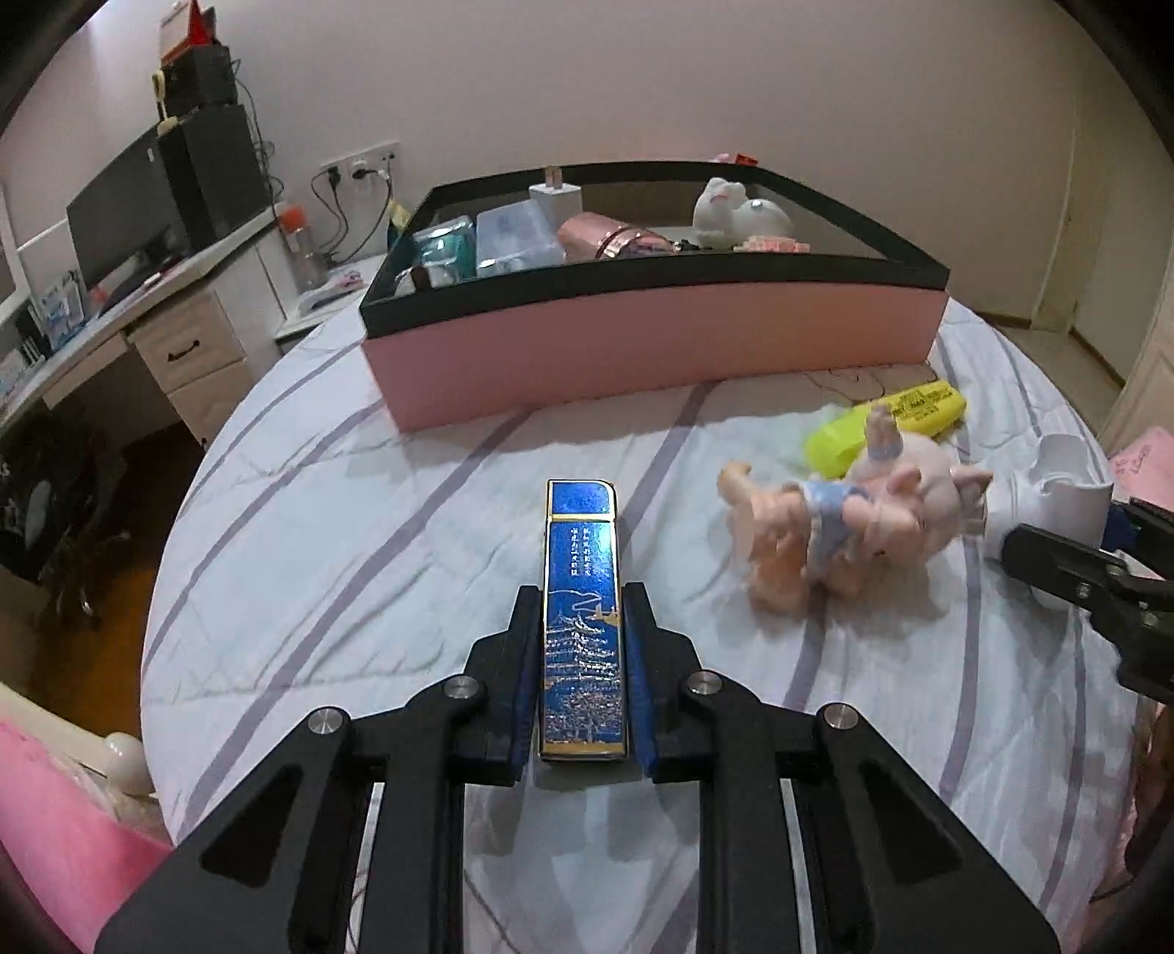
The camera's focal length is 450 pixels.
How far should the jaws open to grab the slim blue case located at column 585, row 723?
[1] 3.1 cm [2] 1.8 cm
[2] 1.8 cm
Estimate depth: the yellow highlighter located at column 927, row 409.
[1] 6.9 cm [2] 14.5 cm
[2] 14.5 cm
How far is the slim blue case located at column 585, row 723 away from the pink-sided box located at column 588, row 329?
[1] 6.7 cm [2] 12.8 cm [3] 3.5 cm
[2] 12.8 cm
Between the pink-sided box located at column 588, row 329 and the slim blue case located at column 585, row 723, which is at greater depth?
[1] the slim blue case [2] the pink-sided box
[2] the pink-sided box
